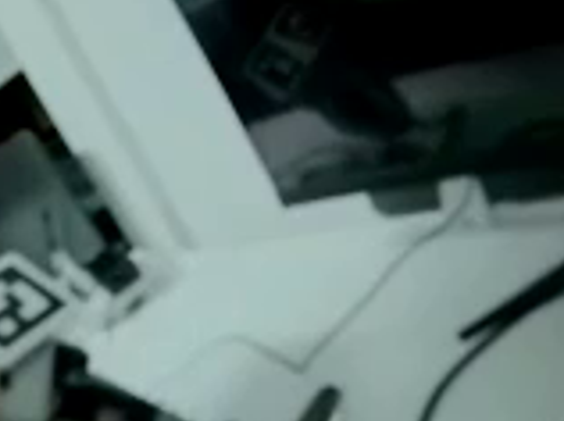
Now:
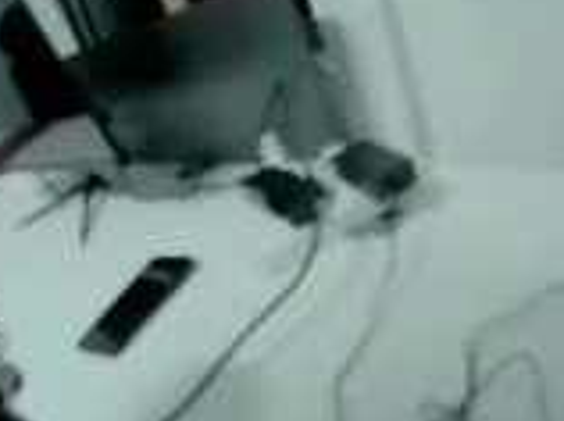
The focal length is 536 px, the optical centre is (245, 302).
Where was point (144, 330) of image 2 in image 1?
out of view
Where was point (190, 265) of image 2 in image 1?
out of view
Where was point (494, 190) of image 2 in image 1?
[209, 271]
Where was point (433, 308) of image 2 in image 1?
[136, 376]
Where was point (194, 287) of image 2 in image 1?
out of view
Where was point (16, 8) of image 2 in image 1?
out of view
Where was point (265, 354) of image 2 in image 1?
out of view
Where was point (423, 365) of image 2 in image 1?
out of view
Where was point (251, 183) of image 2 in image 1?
hidden
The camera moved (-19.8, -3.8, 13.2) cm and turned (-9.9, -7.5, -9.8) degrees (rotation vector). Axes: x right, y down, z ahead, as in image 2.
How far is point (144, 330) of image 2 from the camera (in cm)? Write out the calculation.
Same point in image 1: out of view, so can't triangulate
Estimated depth ≈ 56.9 cm
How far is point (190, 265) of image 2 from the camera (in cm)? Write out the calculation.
Same point in image 1: out of view, so can't triangulate
Estimated depth ≈ 62.9 cm
